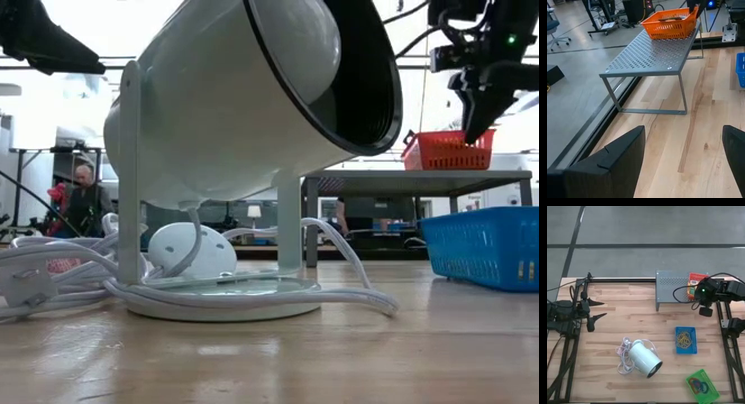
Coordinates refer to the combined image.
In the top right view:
**How far does the camera sit from the spot at pixel (x=663, y=17)? A rough figure will do.**
Approx. 59 centimetres

**How far does the camera sit from the spot at pixel (x=608, y=35)? A rough figure will do.**
Approx. 431 centimetres

**How far does the camera sit from the stand near (x=650, y=60)? A rough figure will do.**
Approx. 46 centimetres

**How far does the camera sit from the spot at pixel (x=688, y=154)? A rough figure will do.**
Approx. 37 centimetres

**How far does the camera sit from the spot at pixel (x=641, y=73)? A rough figure will do.**
Approx. 42 centimetres

**How far does the camera sit from the spot at pixel (x=547, y=150)? A rough figure will do.**
Approx. 186 centimetres

